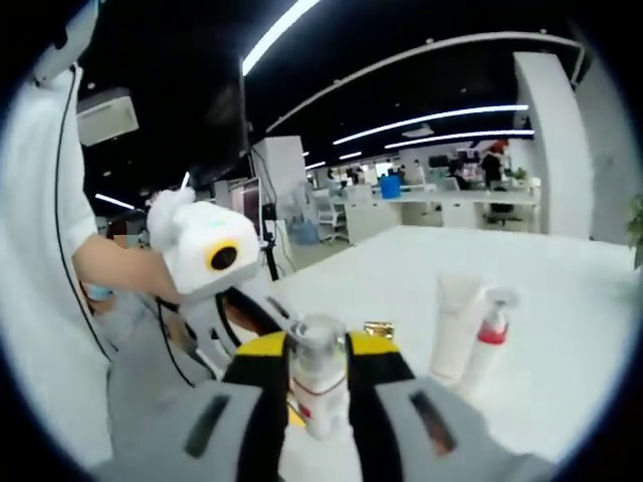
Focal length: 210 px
**From the camera's viewpoint, is the surface at (x=378, y=358) closer in than the surface at (x=426, y=344)? Return a boolean.**
true

**Give me the depth of the surface at (x=436, y=196).**
248.5 cm

**How much farther from the camera is the surface at (x=362, y=209) than the surface at (x=261, y=351)?**
297.2 cm

